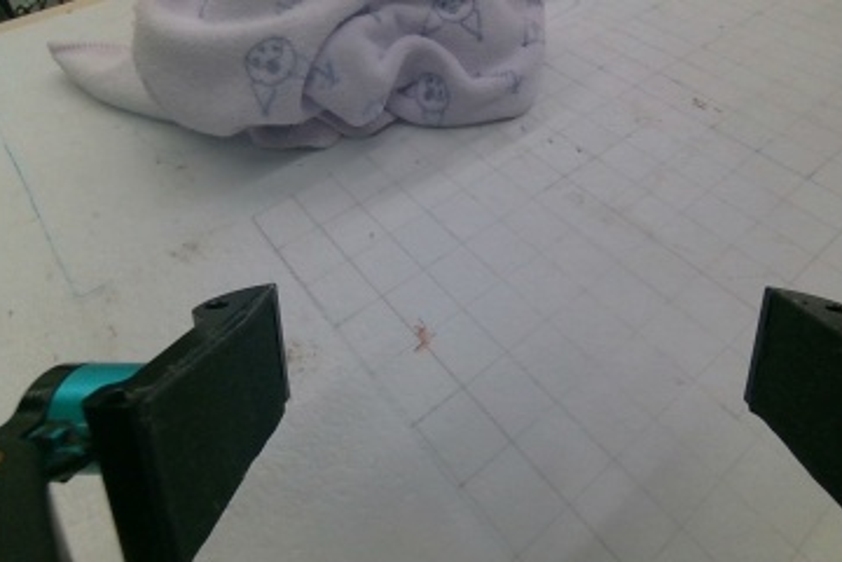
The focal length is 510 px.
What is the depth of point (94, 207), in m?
0.22
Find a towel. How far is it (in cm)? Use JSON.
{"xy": [333, 64], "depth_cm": 21.1}
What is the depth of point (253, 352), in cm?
8.6
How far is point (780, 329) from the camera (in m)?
0.09
